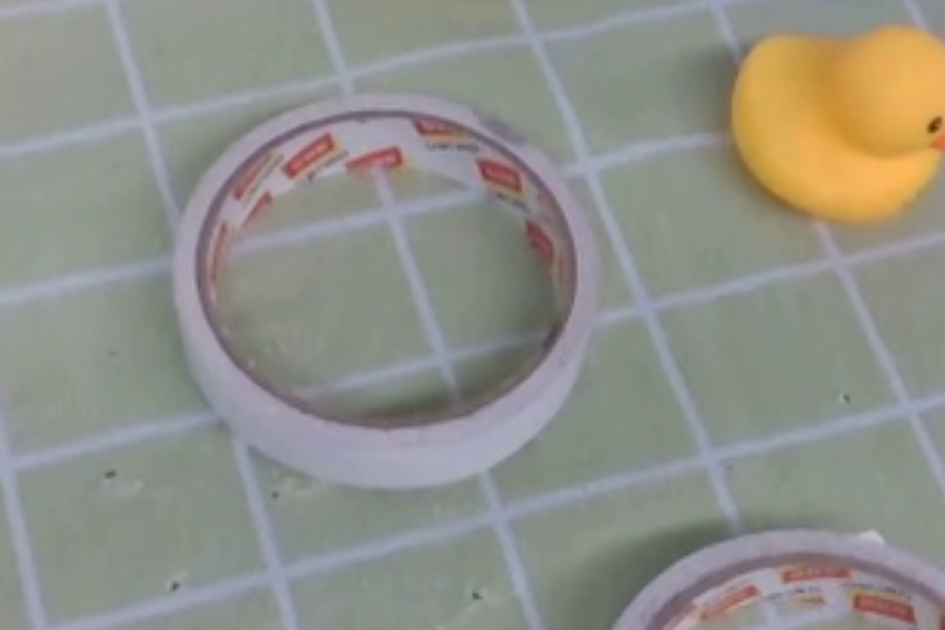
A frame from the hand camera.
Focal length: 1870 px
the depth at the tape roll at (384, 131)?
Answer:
The depth is 475 millimeters.
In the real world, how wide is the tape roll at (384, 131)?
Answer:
About 100 millimeters across.
